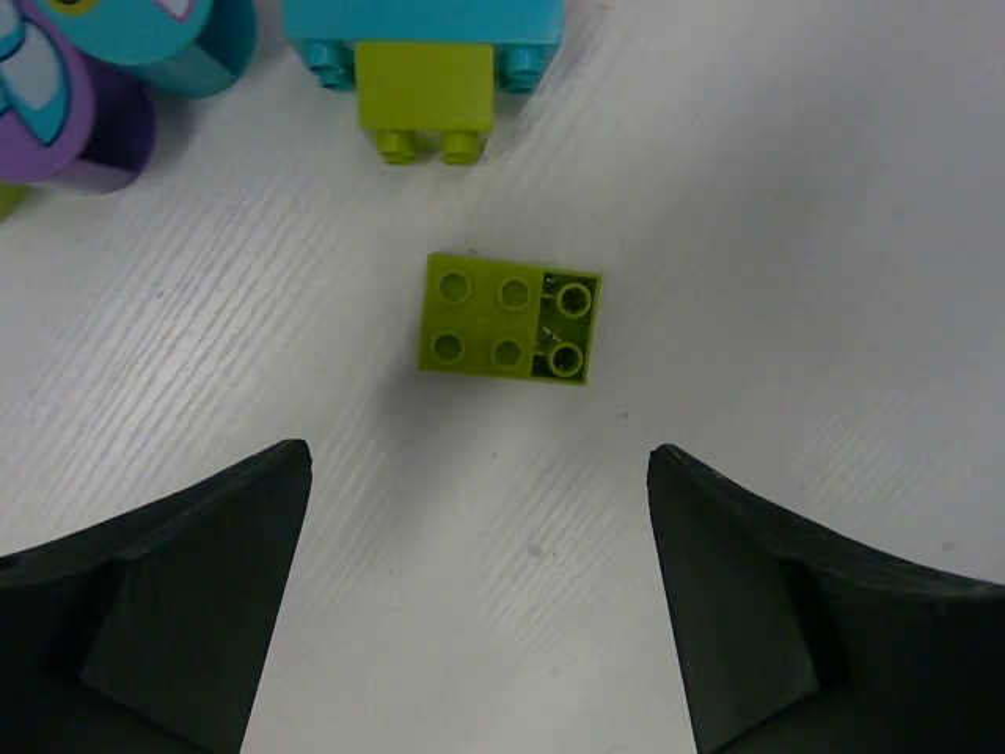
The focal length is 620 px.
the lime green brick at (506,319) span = 4.7 centimetres.
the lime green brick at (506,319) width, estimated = 3.1 centimetres.
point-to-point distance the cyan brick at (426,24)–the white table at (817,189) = 12.4 centimetres.
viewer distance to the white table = 18.3 centimetres.
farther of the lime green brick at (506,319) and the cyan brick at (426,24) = The lime green brick.
